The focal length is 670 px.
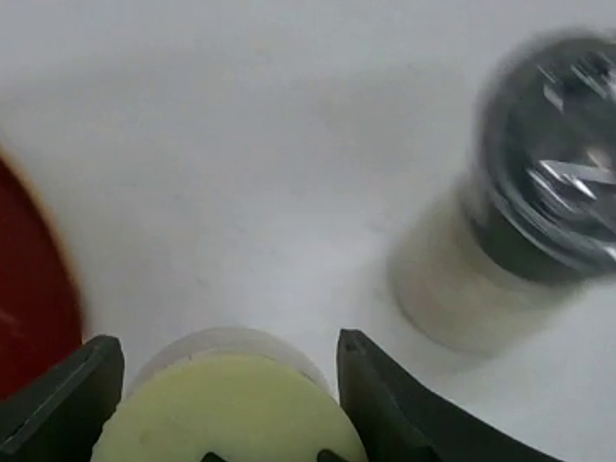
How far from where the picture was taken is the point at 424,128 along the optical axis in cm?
30.8

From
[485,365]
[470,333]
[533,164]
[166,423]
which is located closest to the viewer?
[166,423]

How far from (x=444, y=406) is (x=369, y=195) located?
0.662ft

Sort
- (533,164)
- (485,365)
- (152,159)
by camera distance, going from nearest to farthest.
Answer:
(533,164) → (485,365) → (152,159)

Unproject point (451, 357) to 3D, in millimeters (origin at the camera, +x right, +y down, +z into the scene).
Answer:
(58, 51, 276)

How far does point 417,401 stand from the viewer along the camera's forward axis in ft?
0.332

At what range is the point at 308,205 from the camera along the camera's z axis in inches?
11.59

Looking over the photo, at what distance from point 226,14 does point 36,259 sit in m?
0.146

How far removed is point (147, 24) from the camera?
321 millimetres

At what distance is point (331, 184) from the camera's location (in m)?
0.298

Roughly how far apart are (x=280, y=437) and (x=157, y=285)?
0.637 ft

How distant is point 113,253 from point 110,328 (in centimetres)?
3.3

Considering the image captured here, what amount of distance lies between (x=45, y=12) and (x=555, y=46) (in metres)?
0.249

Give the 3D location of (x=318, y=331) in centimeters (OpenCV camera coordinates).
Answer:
(0.4, 4.2, 27.7)

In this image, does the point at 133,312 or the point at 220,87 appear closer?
the point at 133,312

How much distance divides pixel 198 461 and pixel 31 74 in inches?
10.55

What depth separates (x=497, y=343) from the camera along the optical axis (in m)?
0.265

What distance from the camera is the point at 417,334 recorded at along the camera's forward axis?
27.8 centimetres

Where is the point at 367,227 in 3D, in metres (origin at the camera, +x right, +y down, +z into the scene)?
(0.025, -0.001, 0.292)

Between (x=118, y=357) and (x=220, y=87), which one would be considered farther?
(x=220, y=87)

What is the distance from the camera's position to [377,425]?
0.100 meters

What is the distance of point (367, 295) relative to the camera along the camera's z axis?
283mm
